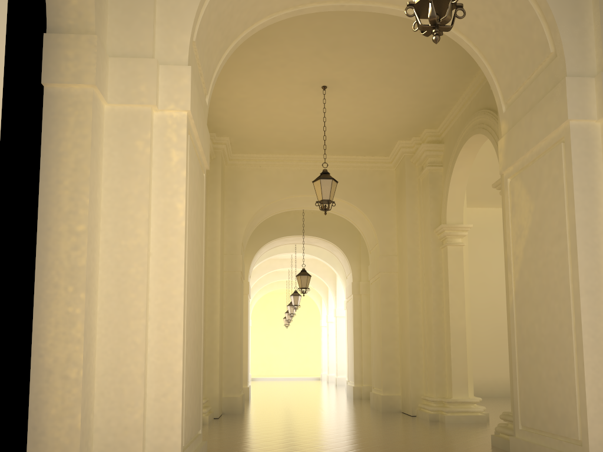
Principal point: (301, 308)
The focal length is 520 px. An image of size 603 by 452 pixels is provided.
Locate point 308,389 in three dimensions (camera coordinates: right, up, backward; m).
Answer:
(0.30, -3.63, -22.90)

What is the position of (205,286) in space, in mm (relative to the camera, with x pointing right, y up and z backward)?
(-2200, 490, -11858)

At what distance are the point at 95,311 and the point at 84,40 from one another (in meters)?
2.22

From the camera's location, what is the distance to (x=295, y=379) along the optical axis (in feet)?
113

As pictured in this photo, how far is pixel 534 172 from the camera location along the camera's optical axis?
556 centimetres

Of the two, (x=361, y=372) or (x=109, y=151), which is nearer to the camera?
(x=109, y=151)

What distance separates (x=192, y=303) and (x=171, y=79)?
207cm

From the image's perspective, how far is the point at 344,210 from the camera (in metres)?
14.2

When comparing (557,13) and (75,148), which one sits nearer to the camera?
(75,148)

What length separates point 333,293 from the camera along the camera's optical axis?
88.5ft

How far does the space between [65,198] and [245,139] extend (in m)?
8.84

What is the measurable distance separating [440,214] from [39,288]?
9520mm

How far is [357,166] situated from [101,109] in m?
9.80

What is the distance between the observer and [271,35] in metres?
8.41

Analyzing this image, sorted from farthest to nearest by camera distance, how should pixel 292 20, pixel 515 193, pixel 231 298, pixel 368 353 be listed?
pixel 368 353, pixel 231 298, pixel 292 20, pixel 515 193

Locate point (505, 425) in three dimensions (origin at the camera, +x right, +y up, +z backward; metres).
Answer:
(3.19, -1.84, -8.07)

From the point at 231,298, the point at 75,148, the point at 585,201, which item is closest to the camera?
the point at 75,148

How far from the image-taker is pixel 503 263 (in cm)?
1826

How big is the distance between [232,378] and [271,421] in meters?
2.07

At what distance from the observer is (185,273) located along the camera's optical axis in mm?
4629

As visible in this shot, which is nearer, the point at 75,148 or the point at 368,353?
the point at 75,148

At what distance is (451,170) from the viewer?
1095 centimetres

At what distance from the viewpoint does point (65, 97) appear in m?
4.23
